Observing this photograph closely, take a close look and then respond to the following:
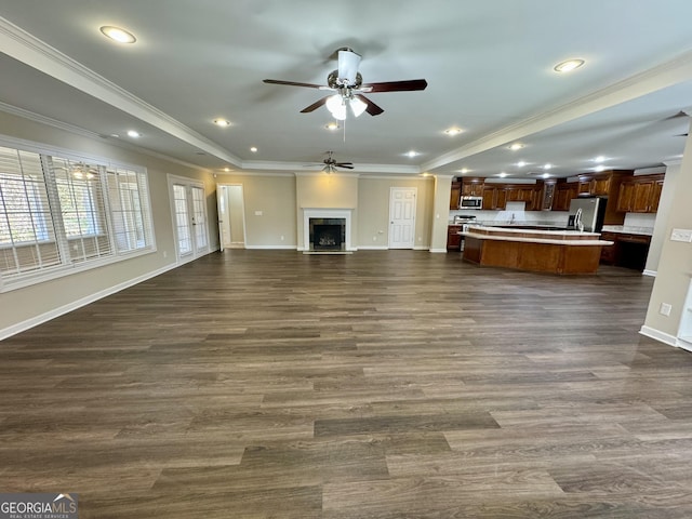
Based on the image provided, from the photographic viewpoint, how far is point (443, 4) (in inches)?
68.3

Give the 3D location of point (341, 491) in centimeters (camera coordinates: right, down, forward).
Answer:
(-2, 117, 141)

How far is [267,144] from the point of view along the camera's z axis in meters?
5.54

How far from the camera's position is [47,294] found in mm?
3451

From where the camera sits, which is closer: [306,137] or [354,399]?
[354,399]

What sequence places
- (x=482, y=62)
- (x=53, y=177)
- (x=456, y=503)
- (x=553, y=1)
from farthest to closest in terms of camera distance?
(x=53, y=177) > (x=482, y=62) > (x=553, y=1) > (x=456, y=503)

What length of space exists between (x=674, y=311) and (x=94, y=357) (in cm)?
586

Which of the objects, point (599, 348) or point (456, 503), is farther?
point (599, 348)

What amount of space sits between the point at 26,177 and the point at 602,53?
5.82 meters

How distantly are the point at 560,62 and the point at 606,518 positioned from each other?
3093 millimetres

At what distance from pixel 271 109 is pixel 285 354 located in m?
2.99

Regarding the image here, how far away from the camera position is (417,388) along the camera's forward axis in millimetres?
2213

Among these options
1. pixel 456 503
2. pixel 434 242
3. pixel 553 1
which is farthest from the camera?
pixel 434 242

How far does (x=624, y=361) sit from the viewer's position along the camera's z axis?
8.63 feet

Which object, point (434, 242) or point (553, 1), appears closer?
point (553, 1)

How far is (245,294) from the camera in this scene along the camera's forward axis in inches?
177

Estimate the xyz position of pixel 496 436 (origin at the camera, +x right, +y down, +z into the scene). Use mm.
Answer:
(948, 1111, 1755)

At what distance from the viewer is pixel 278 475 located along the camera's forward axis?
1489 millimetres

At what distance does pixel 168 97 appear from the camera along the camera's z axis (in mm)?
3188

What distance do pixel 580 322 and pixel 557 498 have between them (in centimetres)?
291

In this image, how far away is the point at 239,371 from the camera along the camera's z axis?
2414 millimetres

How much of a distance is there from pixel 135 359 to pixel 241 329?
3.26ft

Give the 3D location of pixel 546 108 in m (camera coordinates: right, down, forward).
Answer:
(2.42, -1.82, 3.38)
